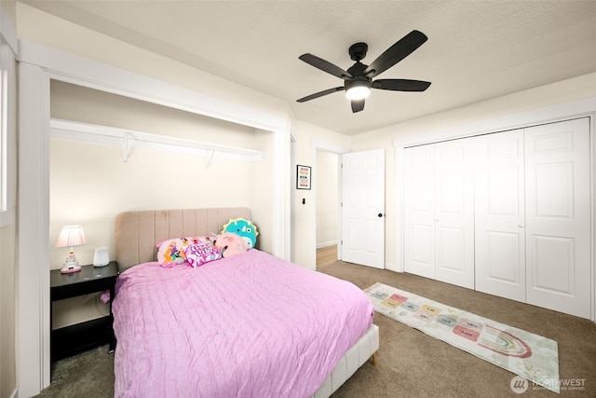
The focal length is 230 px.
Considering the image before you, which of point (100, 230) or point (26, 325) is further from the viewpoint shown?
point (100, 230)

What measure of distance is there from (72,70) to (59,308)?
6.34 ft

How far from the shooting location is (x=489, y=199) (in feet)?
9.61

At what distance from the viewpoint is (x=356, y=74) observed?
1.80 m

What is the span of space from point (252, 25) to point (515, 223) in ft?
11.6

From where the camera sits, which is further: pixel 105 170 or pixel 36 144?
pixel 105 170

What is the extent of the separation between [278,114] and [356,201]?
2.20 metres

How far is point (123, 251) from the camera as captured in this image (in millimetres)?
2172

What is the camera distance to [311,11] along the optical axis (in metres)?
1.51

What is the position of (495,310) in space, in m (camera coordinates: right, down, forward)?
(2.19, 1.24, 2.50)

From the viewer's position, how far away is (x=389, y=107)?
10.0 feet

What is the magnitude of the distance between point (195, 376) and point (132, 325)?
62 cm

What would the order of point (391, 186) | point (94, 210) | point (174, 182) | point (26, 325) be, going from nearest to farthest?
point (26, 325) → point (94, 210) → point (174, 182) → point (391, 186)

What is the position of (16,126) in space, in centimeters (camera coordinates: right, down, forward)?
(-176, -45, 141)

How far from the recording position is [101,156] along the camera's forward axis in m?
2.13

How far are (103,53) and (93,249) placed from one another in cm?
168

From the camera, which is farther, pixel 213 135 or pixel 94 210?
pixel 213 135

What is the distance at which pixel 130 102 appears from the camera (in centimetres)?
231

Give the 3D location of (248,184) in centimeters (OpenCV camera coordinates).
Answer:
(-72, -21, 325)

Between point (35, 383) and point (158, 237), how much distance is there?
1.24 m

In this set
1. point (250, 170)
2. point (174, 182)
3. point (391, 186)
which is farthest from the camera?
point (391, 186)

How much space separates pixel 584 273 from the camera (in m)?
2.34

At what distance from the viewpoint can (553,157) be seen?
250cm
